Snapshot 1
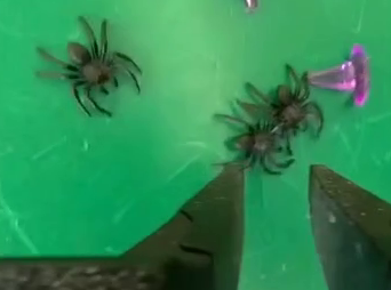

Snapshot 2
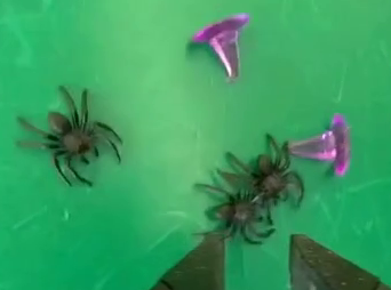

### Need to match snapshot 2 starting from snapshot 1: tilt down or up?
up

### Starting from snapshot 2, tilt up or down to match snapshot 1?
down

